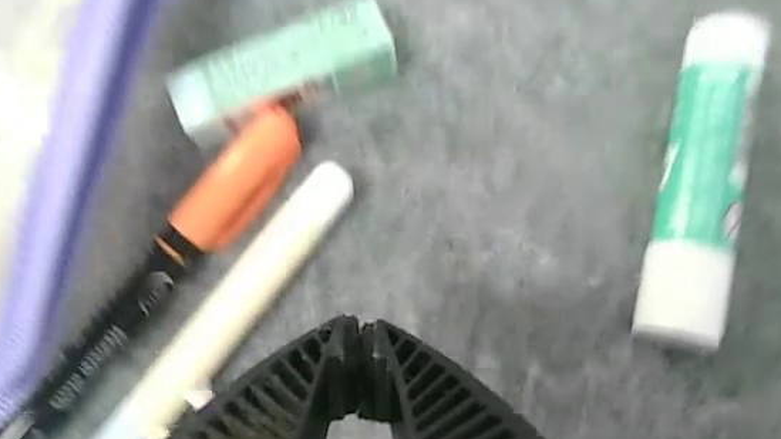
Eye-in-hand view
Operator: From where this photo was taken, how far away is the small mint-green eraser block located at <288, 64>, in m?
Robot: 0.168 meters
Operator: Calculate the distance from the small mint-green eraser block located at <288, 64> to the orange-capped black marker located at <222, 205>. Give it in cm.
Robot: 4.1 centimeters
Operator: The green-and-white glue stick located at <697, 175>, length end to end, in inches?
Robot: 3.3 inches
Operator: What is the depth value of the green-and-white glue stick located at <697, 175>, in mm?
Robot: 154 millimeters
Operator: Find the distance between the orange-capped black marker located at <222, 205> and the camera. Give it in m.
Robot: 0.166 meters
